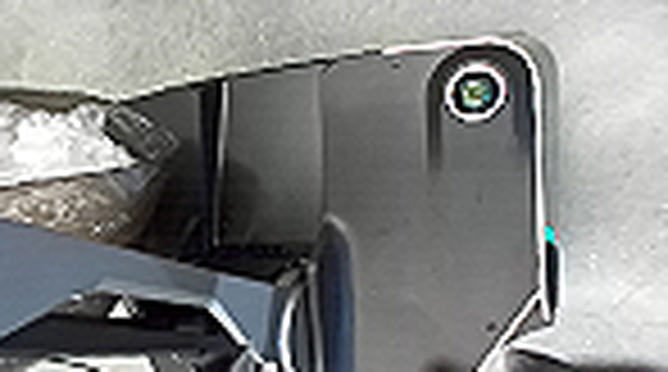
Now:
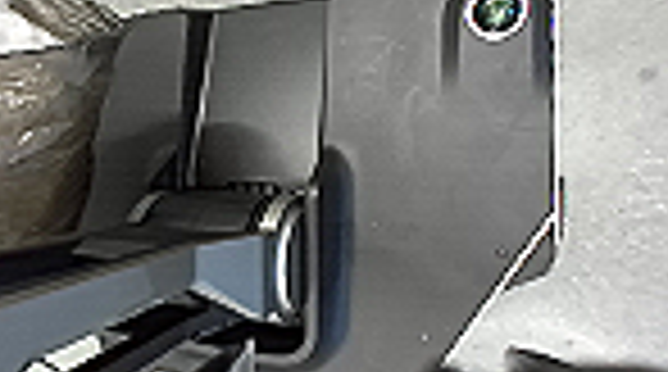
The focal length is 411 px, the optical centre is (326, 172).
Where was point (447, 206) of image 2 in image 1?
[436, 280]
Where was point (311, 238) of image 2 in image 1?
[313, 307]
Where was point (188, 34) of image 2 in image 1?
[201, 107]
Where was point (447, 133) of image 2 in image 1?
[434, 210]
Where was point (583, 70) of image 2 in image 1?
[606, 102]
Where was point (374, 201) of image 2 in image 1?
[370, 273]
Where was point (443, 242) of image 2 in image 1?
[432, 314]
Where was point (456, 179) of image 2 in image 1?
[444, 254]
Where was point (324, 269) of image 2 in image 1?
[328, 334]
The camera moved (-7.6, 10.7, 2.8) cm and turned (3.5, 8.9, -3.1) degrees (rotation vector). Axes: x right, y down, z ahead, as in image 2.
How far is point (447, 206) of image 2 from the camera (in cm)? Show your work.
In image 1: (436, 280)
Lens distortion: small
Corrected for the turn = (436, 280) rotated by (-3.5, -8.9, 3.1) degrees = (365, 308)
Parallax in y = 308 - 206 = 102 px
Pixels from centre = 308 - 172 = 136 px
Depth = (focal length · move down - pixels from centre · move ahead) / parallax = (411 · 10.7 - 136 · 2.8) / 102 = (4397.7 - 380.8) / 102 = 4016.9 / 102 = 39.4 cm
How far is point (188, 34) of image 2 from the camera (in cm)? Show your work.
In image 1: (201, 107)
Lens distortion: small
Corrected for the turn = (201, 107) rotated by (-3.5, -8.9, 3.1) degrees = (132, 121)
Parallax in y = 121 - 34 = 87 px
Pixels from centre = 121 - 172 = -51 px
Depth = (focal length · move down - pixels from centre · move ahead) / parallax = (411 · 10.7 - (-51) · 2.8) / 87 = (4397.7 - (-142.8)) / 87 = 4540.5 / 87 = 52.2 cm
